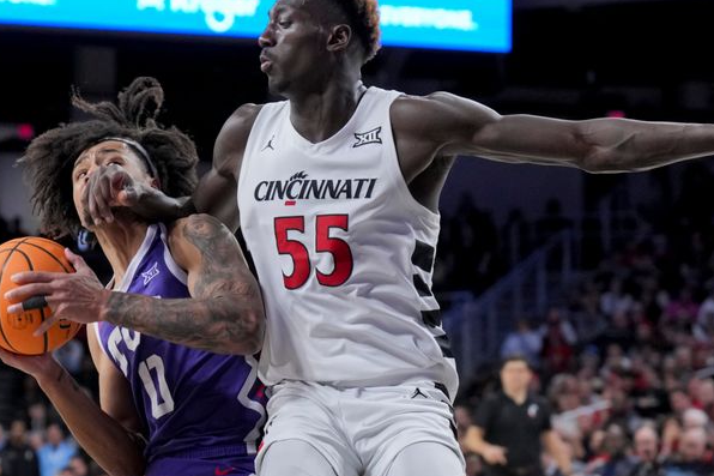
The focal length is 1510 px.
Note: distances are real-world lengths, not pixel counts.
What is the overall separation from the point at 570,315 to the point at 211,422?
17067mm

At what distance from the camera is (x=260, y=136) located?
4.82m

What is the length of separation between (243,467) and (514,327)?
1764 centimetres

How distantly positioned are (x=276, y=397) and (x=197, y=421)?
14.6 inches

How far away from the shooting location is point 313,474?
426 centimetres

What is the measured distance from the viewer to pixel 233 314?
440cm

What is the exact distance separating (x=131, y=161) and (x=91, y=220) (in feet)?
0.88

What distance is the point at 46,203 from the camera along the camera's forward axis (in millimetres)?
5362

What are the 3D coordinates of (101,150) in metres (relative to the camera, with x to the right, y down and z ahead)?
(-0.86, -0.29, 5.11)

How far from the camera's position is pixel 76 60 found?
23966mm

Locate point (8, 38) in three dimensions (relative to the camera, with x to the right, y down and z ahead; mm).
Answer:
(-4722, -2700, 20629)

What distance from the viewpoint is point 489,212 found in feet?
82.9

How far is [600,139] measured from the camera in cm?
440

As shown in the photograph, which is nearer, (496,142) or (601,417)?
(496,142)

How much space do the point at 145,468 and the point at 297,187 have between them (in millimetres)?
1132

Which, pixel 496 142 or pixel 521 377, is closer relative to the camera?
pixel 496 142

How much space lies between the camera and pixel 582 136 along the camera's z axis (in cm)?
443

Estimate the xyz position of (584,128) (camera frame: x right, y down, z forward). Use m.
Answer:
(0.67, -0.32, 4.43)

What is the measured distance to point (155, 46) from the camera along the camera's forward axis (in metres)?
21.3

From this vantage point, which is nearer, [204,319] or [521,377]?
[204,319]

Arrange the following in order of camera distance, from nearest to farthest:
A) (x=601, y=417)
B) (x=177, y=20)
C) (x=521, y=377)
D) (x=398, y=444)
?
(x=398, y=444) → (x=521, y=377) → (x=601, y=417) → (x=177, y=20)

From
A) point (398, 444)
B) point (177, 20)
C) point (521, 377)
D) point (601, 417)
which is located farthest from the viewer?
point (177, 20)

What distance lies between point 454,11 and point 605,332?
17.4 ft
